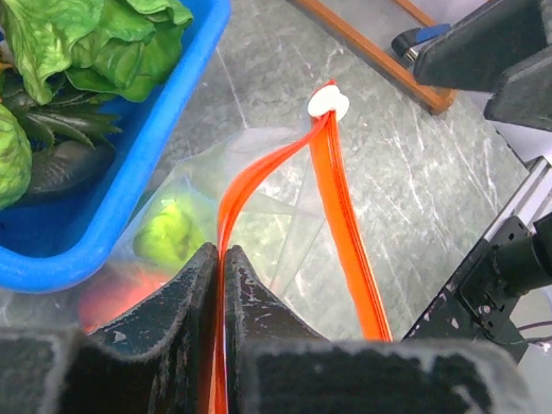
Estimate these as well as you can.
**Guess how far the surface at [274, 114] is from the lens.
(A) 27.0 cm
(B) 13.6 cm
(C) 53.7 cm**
C

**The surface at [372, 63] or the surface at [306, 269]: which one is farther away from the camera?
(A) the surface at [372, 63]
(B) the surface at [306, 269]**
A

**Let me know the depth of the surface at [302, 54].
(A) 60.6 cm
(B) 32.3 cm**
A

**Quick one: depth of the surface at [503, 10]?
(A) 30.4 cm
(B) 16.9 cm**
B

